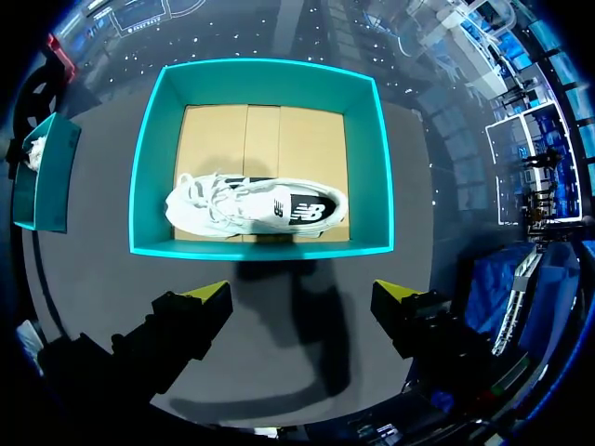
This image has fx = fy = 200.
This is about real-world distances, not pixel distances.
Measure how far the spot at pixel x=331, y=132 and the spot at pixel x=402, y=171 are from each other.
206mm
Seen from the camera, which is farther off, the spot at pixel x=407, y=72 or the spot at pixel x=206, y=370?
The spot at pixel x=407, y=72
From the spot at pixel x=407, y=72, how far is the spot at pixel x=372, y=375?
1028mm
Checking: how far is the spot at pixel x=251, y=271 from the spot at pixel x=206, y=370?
290mm
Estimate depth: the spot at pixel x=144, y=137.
199mm
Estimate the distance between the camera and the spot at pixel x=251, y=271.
353mm
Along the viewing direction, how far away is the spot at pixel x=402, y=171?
443mm
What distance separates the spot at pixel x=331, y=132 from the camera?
397mm
